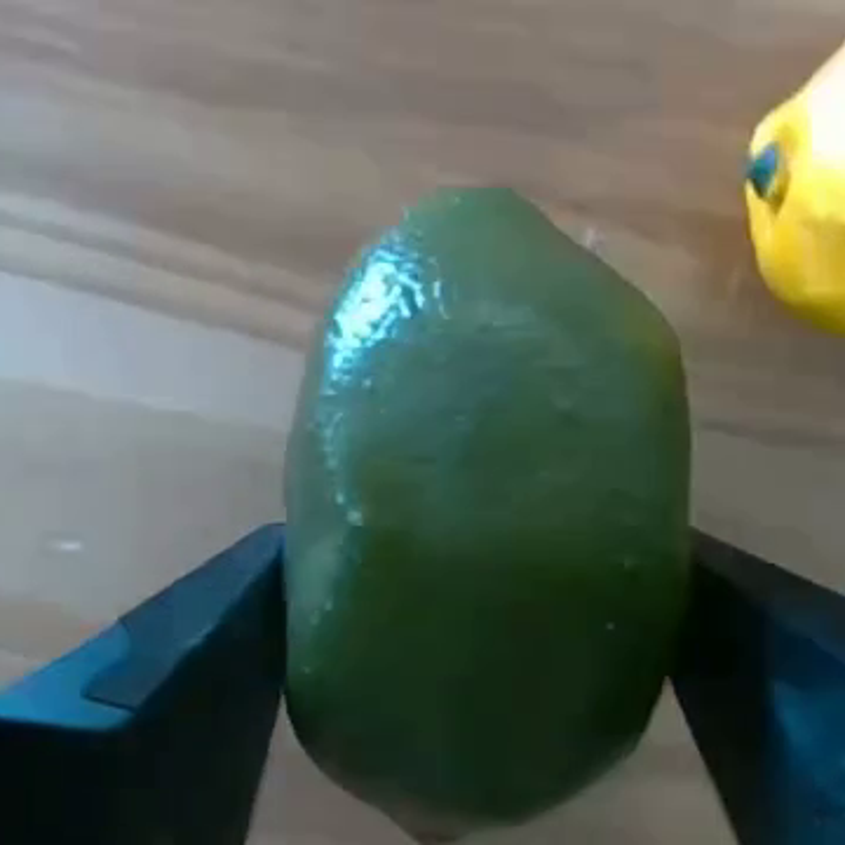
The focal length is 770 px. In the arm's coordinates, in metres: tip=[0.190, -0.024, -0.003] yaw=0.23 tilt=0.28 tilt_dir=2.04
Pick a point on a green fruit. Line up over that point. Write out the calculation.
Green fruit: pixel (489, 442)
Where the gripper would land: (487, 554)
Error right in the image ~ -0.001 m
Error up in the image ~ 0.020 m
Image right, in the arm's axes = (cos(yaw), sin(yaw)) = (cos(0.23), sin(0.23)) = (0.974, 0.228)
Image up, in the arm's axes = (-sin(yaw), cos(yaw)) = (-0.228, 0.974)
Move = error right * image right + error up * image up = -0.001 * (0.974, 0.228) + 0.020 * (-0.228, 0.974) = (-0.006, 0.019) m
New position = tip + move = (0.190, -0.024) + (-0.006, 0.019) = (0.184, -0.005) m
Distance to move = sqrt((-0.006)**2 + 0.019**2) = 0.01992 m
Already lined up (within 0.02 m)? 0.01992 < 0.02, so yes
